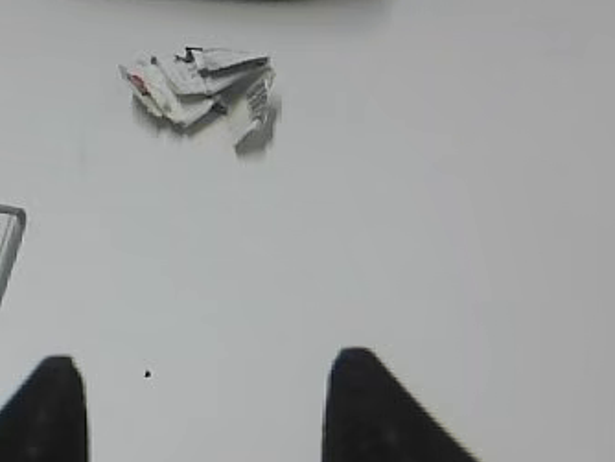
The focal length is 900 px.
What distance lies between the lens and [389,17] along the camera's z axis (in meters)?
0.527

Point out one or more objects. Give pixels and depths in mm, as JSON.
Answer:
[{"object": "paper", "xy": [203, 92], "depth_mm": 449}]

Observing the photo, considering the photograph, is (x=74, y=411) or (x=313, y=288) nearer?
(x=74, y=411)

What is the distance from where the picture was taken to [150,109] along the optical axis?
0.444 m

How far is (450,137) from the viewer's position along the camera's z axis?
472 millimetres

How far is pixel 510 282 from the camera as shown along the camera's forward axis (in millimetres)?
420

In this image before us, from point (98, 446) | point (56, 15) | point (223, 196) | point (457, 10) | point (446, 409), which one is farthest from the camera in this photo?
point (457, 10)

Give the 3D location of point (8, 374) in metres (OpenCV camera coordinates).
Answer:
(-0.119, 0.057, 0.350)

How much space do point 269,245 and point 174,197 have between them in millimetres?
51

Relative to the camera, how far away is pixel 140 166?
0.428 m

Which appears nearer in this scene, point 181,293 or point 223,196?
point 181,293

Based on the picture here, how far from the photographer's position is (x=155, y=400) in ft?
1.159

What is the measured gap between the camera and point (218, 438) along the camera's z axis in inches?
13.70

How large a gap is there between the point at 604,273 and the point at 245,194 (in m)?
0.169

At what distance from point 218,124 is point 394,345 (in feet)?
0.481

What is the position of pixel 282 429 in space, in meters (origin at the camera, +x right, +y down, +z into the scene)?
(-0.010, 0.078, 0.355)

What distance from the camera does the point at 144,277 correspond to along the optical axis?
0.389 metres

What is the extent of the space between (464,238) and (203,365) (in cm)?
14.2
